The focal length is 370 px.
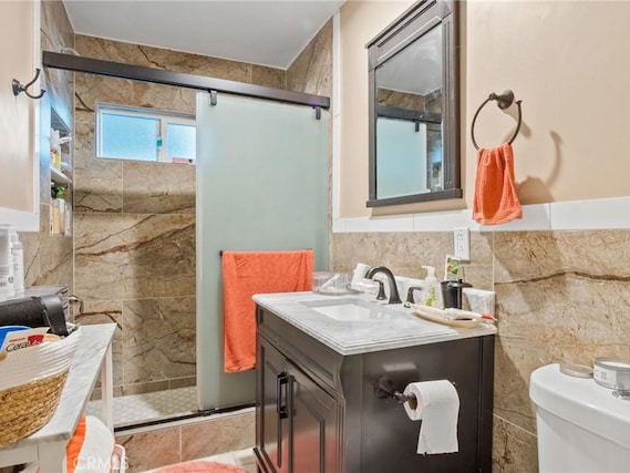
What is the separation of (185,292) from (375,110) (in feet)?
6.22

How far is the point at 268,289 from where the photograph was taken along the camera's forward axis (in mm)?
2088

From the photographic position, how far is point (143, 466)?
1.87 m

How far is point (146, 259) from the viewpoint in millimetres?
2698

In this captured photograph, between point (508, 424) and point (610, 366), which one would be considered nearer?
point (610, 366)

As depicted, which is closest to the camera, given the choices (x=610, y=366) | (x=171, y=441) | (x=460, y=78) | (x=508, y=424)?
(x=610, y=366)

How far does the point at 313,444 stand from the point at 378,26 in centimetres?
185

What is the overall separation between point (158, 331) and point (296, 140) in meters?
1.69

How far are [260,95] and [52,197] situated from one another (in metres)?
1.29

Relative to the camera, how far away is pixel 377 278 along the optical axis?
5.40 feet

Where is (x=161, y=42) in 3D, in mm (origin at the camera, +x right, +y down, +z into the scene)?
(-1077, -1357, 2633)

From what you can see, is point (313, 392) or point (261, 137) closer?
point (313, 392)

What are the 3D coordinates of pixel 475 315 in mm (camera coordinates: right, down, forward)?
(498, 244, 1143)

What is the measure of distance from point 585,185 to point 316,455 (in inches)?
42.9

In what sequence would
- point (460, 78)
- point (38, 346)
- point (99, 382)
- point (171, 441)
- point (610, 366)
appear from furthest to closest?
point (99, 382)
point (171, 441)
point (460, 78)
point (610, 366)
point (38, 346)

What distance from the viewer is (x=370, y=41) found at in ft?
6.06

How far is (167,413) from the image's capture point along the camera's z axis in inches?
87.9

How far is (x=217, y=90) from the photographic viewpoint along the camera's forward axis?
203 centimetres

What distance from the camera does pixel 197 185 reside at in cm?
203

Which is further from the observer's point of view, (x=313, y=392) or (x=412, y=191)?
(x=412, y=191)

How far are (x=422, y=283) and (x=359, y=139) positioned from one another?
2.97ft

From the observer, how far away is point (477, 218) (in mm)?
1170

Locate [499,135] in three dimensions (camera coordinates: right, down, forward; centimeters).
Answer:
(60, -33, 120)
